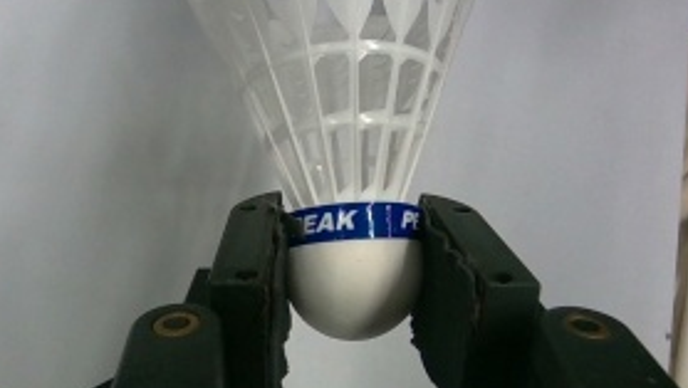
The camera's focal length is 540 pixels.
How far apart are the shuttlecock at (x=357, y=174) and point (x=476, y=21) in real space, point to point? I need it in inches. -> 6.6 in
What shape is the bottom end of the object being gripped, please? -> Rounded, like a dome
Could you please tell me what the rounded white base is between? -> Two dark gripper jaws
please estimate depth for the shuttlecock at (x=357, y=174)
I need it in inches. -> 3.4 in
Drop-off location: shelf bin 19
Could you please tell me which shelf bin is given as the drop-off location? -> Bin 19
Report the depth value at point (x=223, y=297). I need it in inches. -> 2.9 in
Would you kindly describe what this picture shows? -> A white shuttlecock with a blue band is held upright, base down, between two dark gripper jaws against a plain pale grey background.
